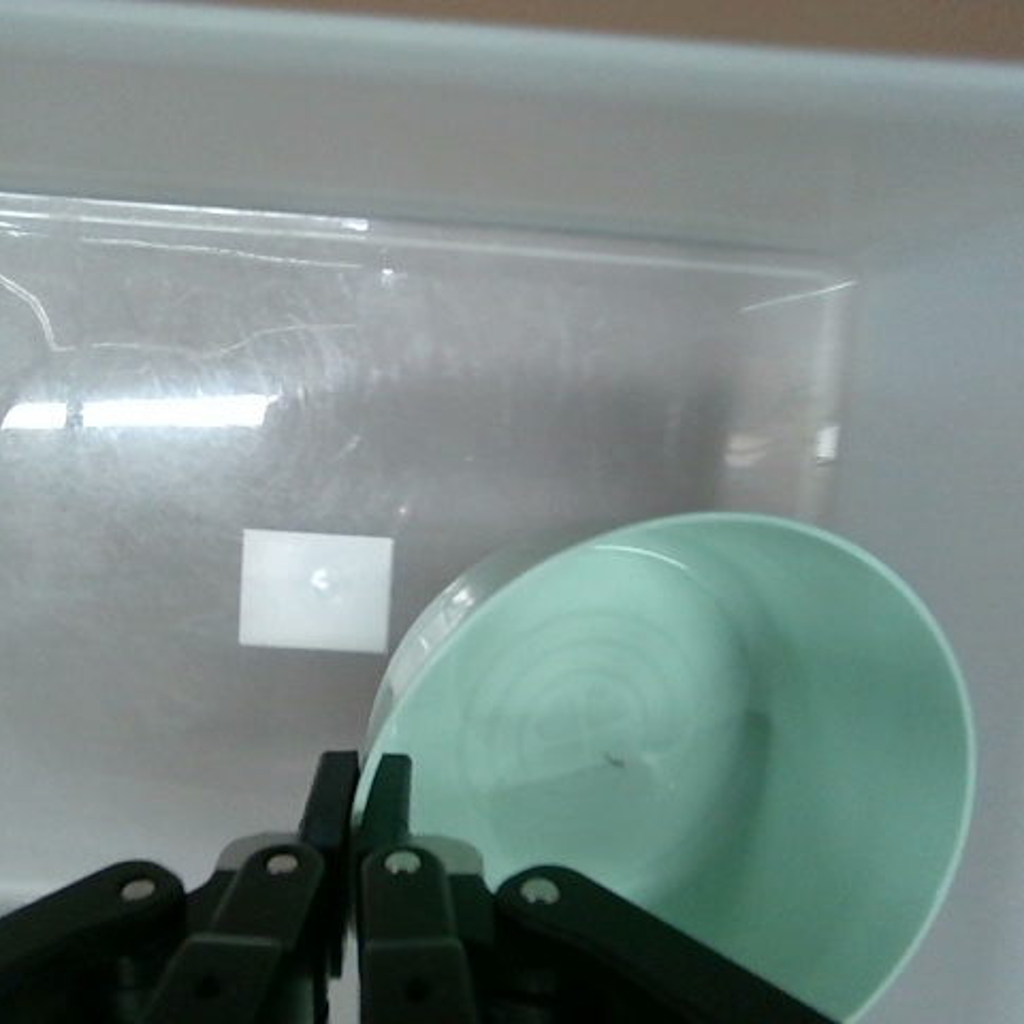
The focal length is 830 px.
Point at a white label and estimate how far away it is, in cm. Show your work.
Location: (316, 589)
Edge pixels: (241, 587), (388, 595)
Span in the image = √((388 - 241)² + (595 - 587)²) = 147 px
Actual span ≈ 4.4 cm
Depth = focal length × actual span / span in the image = 830 × 4.4 / 147 = 24.8 cm
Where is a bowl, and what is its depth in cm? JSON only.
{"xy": [705, 747], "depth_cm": 19.5}
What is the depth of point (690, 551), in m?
0.18
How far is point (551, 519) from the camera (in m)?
0.25
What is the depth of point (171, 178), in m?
0.22
